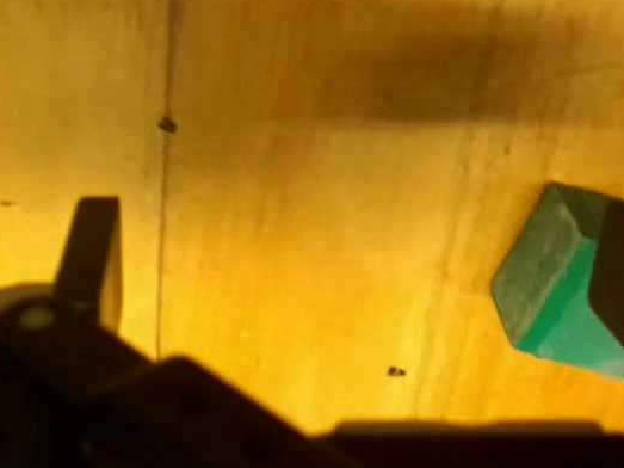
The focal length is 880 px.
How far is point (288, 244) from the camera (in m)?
0.28
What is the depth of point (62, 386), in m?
0.10
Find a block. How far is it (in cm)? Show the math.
Location: (564, 316)
Edge pixels: (540, 199), (573, 366)
Size in the image = √((573 − 540)² + (366 − 199)²) = 170 px
Real size ≈ 4.9 cm
Distance from the camera = focal length × real size / size in the image = 880 × 4.9 / 170 = 25.4 cm
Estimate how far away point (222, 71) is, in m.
0.25
